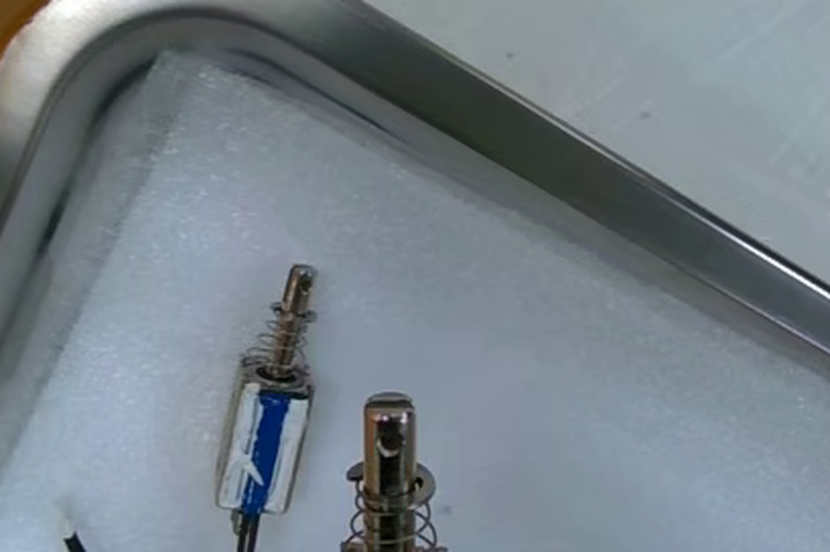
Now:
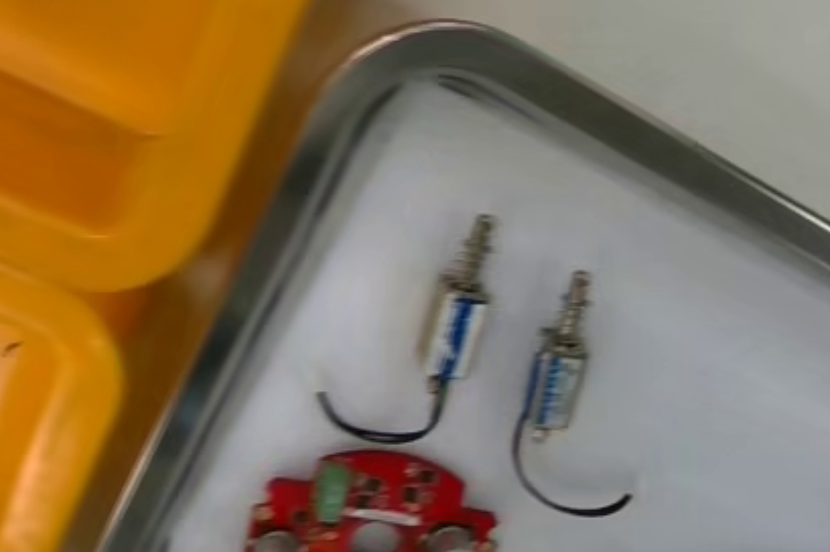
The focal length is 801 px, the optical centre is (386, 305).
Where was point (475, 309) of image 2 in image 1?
[294, 407]
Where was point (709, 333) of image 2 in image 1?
[631, 433]
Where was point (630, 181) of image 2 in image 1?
[510, 218]
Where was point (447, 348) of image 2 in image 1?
[252, 466]
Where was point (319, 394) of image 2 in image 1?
[69, 540]
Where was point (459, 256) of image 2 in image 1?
[268, 329]
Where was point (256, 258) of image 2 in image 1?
out of view
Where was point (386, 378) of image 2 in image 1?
[174, 511]
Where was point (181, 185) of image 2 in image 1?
out of view
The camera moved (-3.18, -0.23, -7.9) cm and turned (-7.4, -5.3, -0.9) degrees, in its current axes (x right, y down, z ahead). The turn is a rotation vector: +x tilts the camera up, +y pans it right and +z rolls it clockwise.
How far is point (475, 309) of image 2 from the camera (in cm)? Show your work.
In image 1: (294, 407)
Lens distortion: small
With the camera's turn undone = (294, 407) rotated by (7.4, 5.3, 0.9) degrees = (368, 302)
Parallax in x = 368 - 475 = -107 px
Pixels from centre = 368 - 386 = -18 px
Depth = (focal length * move right - pixels from centre * move ahead) / parallax = (801 * (-3.18) - (-18) * (-7.9)) / (-107) = (-2547.18 - 142.2) / (-107) = -2689.38 / (-107) = 25.1 cm
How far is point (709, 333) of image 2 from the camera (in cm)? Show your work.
In image 1: (631, 433)
Lens distortion: small
With the camera's turn undone = (631, 433) rotated by (7.4, 5.3, 0.9) degrees = (710, 335)
Parallax in y = 335 - 333 = 2 px, too small to triangulate
Depth by eye ~ 27.0 cm
